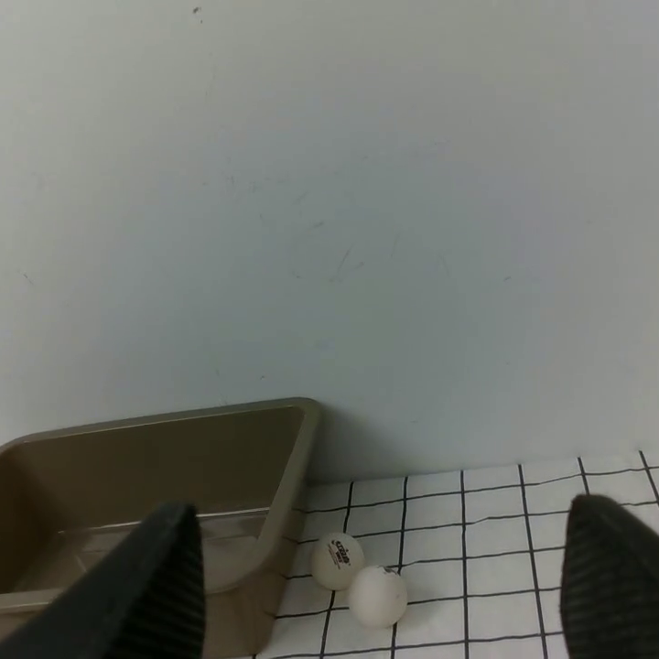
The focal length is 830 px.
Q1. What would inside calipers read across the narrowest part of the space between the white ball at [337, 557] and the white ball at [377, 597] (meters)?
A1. 0.023 m

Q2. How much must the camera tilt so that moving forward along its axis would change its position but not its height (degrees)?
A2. 22 deg

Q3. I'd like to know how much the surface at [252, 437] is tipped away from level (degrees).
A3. 85 deg

